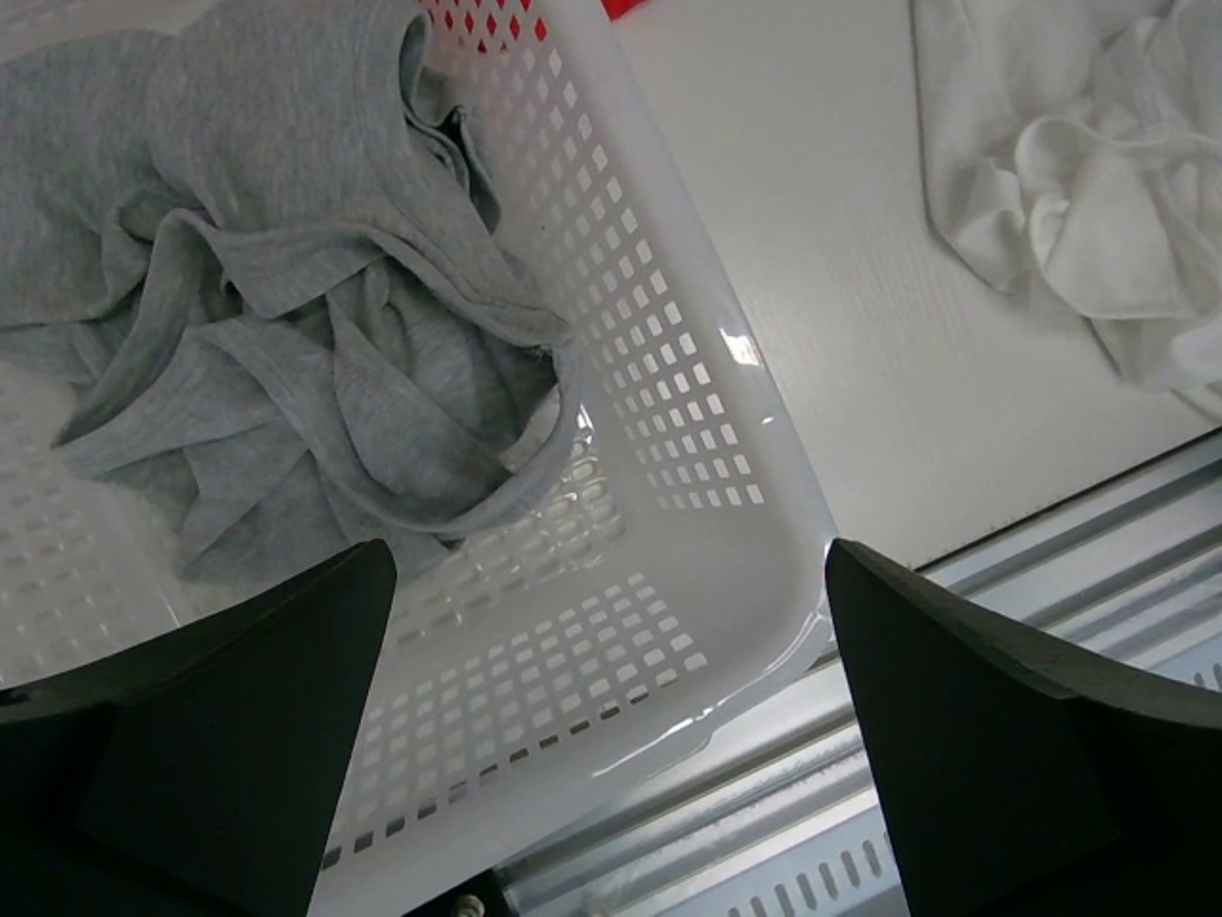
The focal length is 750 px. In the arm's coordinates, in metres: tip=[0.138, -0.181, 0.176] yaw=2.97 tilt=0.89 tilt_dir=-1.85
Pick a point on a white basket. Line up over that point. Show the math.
White basket: at (575, 654)
Going straight down, the gripper lands at: (564, 508)
Gap right in the image ≈ 0.001 m
Gap up in the image ≈ -0.051 m
Image right, in the arm's axes = (cos(yaw), sin(yaw)) = (cos(2.97), sin(2.97)) = (-0.985, 0.171)
Image up, in the arm's axes = (-sin(yaw), cos(yaw)) = (-0.171, -0.985)
Move = gap right * image right + gap up * image up = 0.001 * (-0.985, 0.171) + (-0.051) * (-0.171, -0.985) = (0.008, 0.050) m
Goal = tip + move = (0.138, -0.181) + (0.008, 0.050) = (0.146, -0.131) m
Length of the move = sqrt(0.008^2 + 0.050^2) = 0.051 m
Lined up before the move (within 0.02 m)? 0.051 >= 0.02, so no
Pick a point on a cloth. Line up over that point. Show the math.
Cloth: at (1072, 113)
Going straight down, the gripper lands at: (564, 508)
Gap right in the image ≈ 0.226 m
Gap up in the image ≈ 0.175 m
Image right, in the arm's axes = (cos(yaw), sin(yaw)) = (cos(2.97), sin(2.97)) = (-0.985, 0.171)
Image up, in the arm's axes = (-sin(yaw), cos(yaw)) = (-0.171, -0.985)
Move = gap right * image right + gap up * image up = 0.226 * (-0.985, 0.171) + 0.175 * (-0.171, -0.985) = (-0.253, -0.134) m
Goal = tip + move = (0.138, -0.181) + (-0.253, -0.134) = (-0.115, -0.315) m
Length of the move = sqrt((-0.253)^2 + (-0.134)^2) = 0.286 m
Lined up before the move (within 0.02 m)? 0.286 >= 0.02, so no
